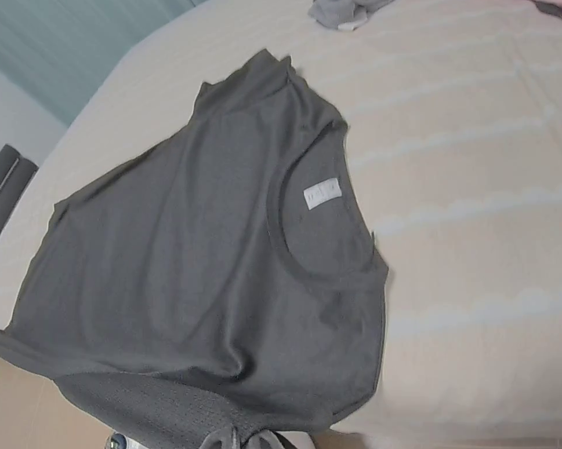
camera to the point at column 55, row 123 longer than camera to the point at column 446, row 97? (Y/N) Y
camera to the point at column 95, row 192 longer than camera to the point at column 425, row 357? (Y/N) Y
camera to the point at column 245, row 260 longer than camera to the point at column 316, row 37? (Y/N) N
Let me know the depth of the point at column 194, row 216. 32.0cm
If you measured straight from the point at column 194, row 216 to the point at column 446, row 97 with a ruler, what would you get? 28.7cm
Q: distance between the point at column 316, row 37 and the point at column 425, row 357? 47.7cm
